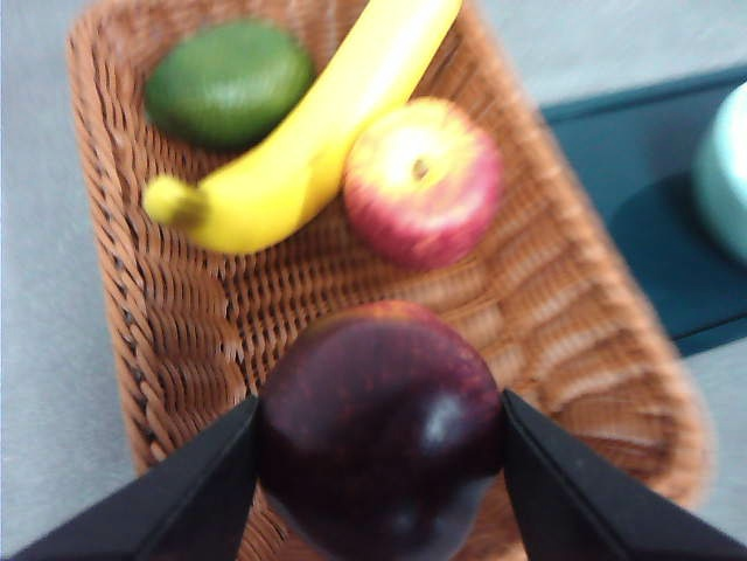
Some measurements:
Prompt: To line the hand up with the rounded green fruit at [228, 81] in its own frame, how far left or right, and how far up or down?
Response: 2.8 inches to the left; 2.8 inches up

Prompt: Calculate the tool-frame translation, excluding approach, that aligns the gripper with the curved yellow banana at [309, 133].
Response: 1.3 inches to the left; 2.0 inches up

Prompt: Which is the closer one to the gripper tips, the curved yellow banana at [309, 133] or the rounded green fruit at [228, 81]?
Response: the curved yellow banana

